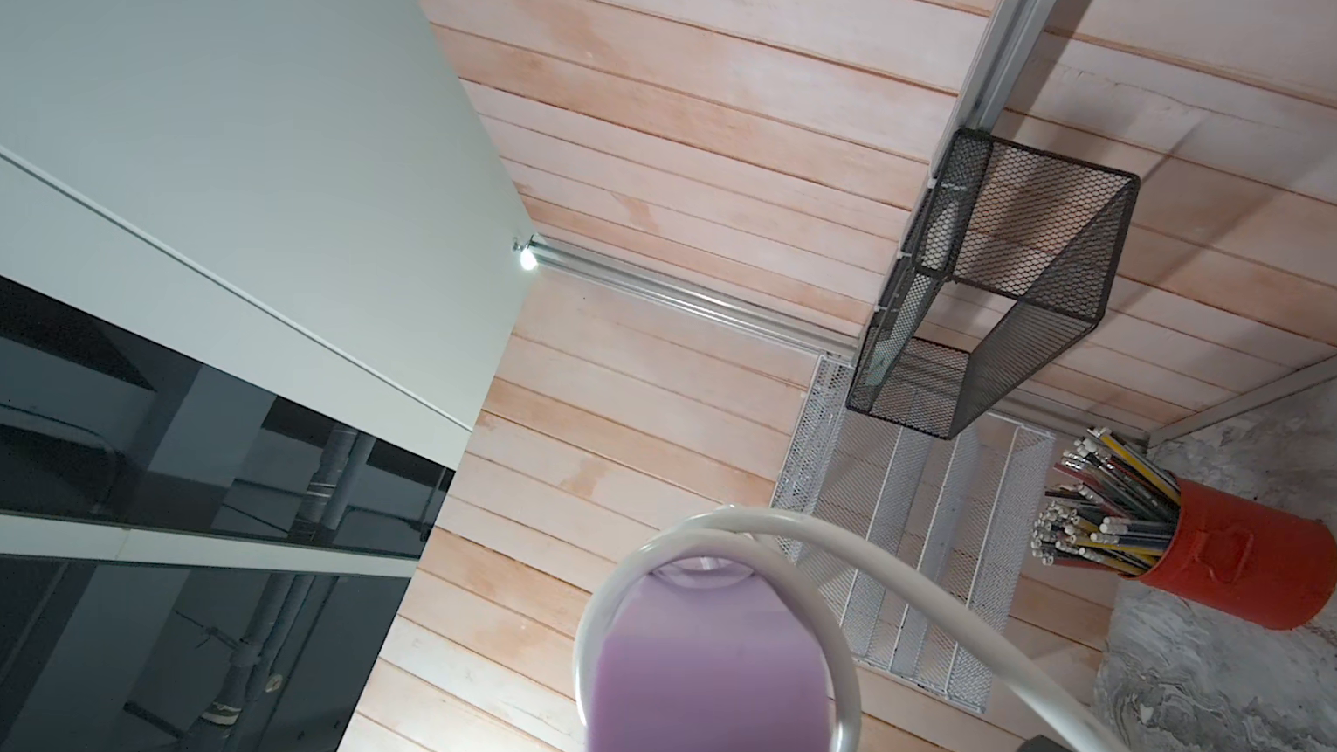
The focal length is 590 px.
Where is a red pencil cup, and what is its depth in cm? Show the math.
Position in the image: (1250, 561)
Opposite edges: (1227, 612), (1263, 506)
Apparent size = sqrt((1263 - 1227)^2 + (612 - 506)^2) = 112 px
Real size: about 8.5 cm
Distance = focal length * real size / apparent size = 590 * 8.5 / 112 = 44.8 cm
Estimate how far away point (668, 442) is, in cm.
88.2
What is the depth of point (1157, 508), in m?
0.49
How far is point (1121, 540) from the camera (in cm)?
46.4
